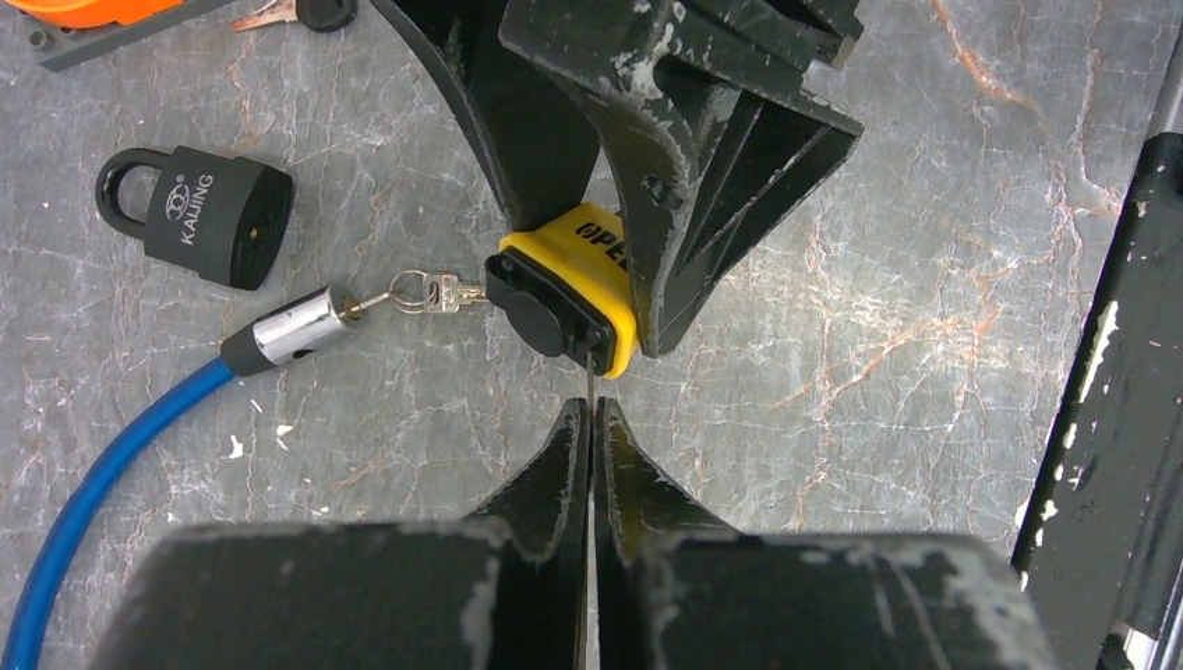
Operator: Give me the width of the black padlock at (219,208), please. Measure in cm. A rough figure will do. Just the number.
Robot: 5
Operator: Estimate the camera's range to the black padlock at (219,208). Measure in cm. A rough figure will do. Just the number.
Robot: 26
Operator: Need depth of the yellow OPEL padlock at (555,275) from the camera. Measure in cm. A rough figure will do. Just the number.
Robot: 16
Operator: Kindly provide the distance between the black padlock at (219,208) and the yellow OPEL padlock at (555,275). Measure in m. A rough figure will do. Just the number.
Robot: 0.18
